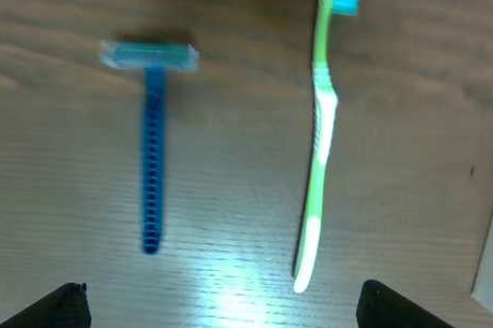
How far do the fingertips need to slide left or right to match up with the green toothbrush near 342,6 (metres)? Count right as positive.
=> +0.064
The blue plastic razor near 153,57: lateral and vertical shift needed to align the TCP (metres)? Count right and down as positive.
=> -0.029, -0.049
What is the forward (approach-axis) distance from the jaw tips to the blue plastic razor near 153,57 (metres)?
=> 0.106
Tell me how much farther the gripper must advance to line up with the green toothbrush near 342,6. Report lengths in metres.
=> 0.121
